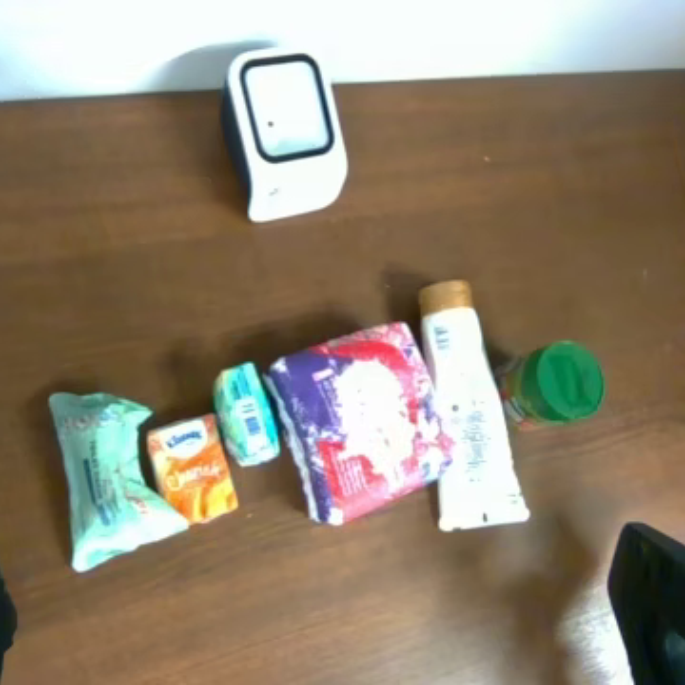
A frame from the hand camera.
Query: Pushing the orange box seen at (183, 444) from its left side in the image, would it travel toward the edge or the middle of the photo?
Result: the middle
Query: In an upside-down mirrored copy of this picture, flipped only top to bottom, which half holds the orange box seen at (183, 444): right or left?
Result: left
